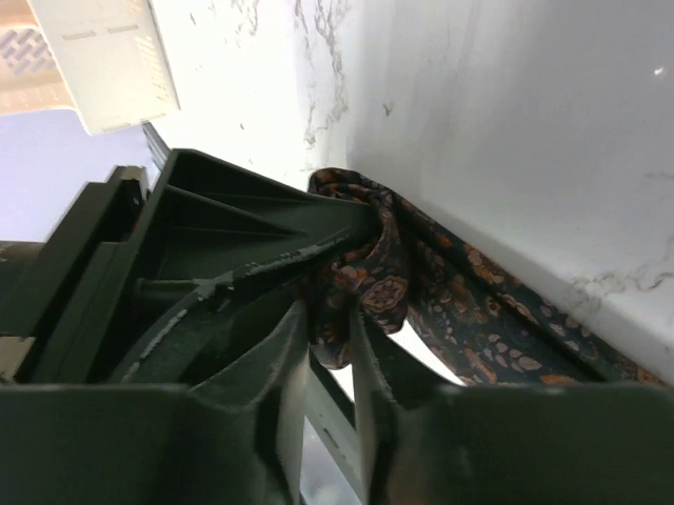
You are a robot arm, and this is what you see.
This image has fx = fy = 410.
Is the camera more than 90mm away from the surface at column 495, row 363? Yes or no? Yes
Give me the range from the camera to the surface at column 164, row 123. It's roughly 526mm from the lens.
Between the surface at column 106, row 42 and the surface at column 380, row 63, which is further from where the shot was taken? Looks like the surface at column 106, row 42.
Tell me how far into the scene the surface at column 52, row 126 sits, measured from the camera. Approximately 626mm.
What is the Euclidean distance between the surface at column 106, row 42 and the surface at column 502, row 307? Around 398mm.
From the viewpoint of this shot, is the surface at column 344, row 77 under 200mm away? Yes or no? Yes
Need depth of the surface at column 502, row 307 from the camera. I'd say 129mm.
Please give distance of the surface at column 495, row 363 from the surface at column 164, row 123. approx 517mm
